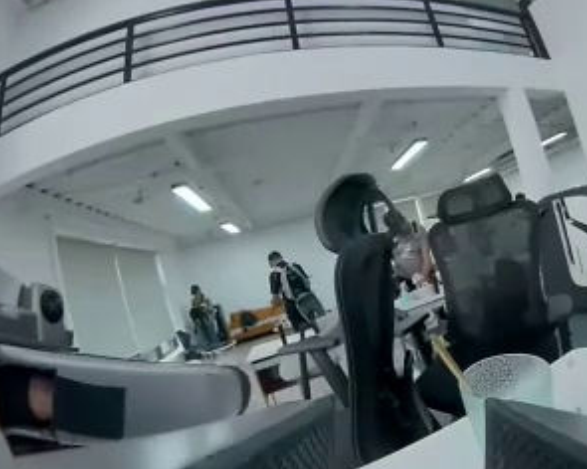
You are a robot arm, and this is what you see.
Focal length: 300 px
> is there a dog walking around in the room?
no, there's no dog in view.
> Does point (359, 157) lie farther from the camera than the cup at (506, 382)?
Yes.
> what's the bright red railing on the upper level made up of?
the railing is black, with horizontal bars
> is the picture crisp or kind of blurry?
it's kind of blurry, with soft details and smudged edges.
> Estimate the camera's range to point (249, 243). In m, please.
6.61m.
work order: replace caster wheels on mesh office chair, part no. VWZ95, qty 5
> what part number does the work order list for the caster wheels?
the work order lists part number VWZ95.
